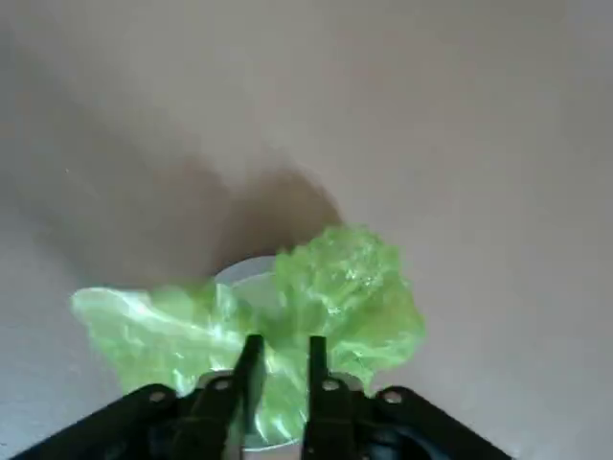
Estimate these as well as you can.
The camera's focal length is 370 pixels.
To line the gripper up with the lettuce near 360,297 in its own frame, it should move 3 cm right and 2 cm up.
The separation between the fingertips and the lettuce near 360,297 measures 4 cm.
